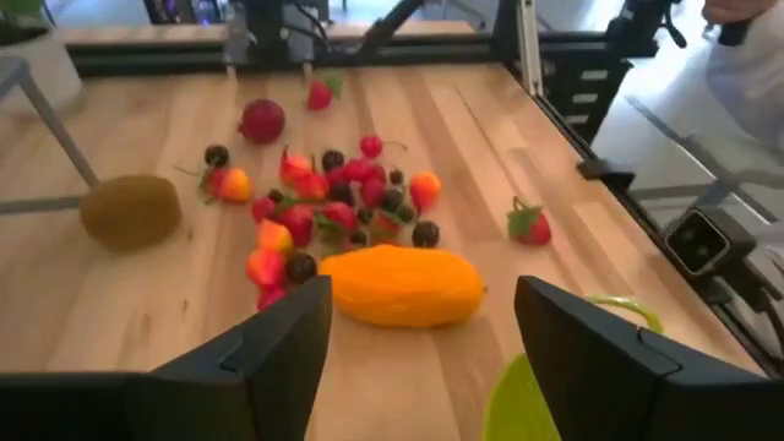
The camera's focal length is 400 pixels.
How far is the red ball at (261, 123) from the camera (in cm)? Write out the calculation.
Physical size ≈ 4.9 cm
Edges: (252, 141), (272, 102)
Size in the image = √((272 - 252)² + (141 - 102)²) = 44 px
Distance from the camera = focal length · physical size / size in the image = 400 · 4.9 / 44 = 44.5 cm
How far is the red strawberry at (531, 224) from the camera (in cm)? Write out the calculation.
Physical size ≈ 4.1 cm
Edges: (508, 215), (551, 233)
Size in the image = √((551 - 508)² + (233 - 215)²) = 47 px
Distance from the camera = focal length · physical size / size in the image = 400 · 4.1 / 47 = 34.9 cm
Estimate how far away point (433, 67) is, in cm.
60.5
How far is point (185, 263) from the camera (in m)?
0.329
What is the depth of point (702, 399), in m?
0.051
